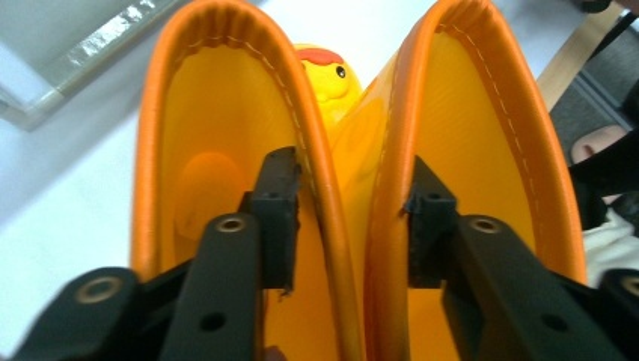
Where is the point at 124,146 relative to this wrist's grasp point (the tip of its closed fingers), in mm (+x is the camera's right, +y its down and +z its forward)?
(-149, -21, 133)

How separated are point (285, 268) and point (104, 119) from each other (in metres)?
0.231

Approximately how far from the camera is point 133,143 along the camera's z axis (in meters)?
0.242

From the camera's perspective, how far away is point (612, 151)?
447 millimetres

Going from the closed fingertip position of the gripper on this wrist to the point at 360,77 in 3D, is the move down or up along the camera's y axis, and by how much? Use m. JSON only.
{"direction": "up", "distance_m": 0.087}

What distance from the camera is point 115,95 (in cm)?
24.5

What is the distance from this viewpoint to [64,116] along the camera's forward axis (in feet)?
0.773

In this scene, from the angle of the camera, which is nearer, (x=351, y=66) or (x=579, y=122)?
(x=351, y=66)

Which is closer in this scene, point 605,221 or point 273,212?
point 273,212

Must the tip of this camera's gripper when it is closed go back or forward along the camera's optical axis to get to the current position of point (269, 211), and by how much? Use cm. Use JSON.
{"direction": "back", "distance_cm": 2.7}

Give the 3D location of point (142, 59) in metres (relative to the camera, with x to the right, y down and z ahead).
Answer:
(-0.138, -0.095, 0.253)

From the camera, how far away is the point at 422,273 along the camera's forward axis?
0.087m

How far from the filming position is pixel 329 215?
0.303ft

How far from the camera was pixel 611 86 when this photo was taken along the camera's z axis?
1.229 metres

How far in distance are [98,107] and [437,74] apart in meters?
0.237

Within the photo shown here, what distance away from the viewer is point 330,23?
290 millimetres

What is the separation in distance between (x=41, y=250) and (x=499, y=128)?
299mm

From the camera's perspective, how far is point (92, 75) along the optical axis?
242 mm

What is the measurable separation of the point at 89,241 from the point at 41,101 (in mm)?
104

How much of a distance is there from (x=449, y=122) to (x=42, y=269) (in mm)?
276

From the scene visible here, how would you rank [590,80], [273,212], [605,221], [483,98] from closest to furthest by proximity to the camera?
[273,212] < [483,98] < [605,221] < [590,80]

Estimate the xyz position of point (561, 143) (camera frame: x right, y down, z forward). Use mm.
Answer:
(905, -139, 1215)

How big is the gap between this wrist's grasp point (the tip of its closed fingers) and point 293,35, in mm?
214

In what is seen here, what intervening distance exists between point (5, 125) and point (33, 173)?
40 millimetres

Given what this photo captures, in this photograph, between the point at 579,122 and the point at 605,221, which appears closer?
the point at 605,221

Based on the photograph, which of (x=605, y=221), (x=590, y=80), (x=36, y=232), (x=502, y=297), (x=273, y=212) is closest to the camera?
(x=502, y=297)

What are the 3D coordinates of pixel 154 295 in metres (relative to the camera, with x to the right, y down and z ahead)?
(-0.034, 0.024, 0.068)
